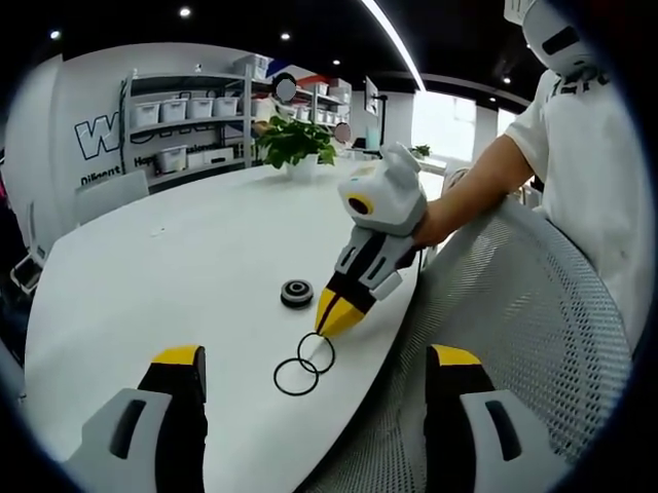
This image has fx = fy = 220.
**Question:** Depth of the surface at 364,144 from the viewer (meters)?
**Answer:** Roughly 2.01 meters.

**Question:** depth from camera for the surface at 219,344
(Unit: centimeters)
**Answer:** It's roughly 21 centimeters from the lens.

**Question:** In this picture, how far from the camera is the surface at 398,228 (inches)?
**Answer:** 8 inches from the camera.

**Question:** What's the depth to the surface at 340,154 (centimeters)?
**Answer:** Looks like 209 centimeters.

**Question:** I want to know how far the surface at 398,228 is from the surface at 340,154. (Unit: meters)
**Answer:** About 2.13 meters, straight-line.

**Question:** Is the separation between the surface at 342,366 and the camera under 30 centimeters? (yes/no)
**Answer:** yes

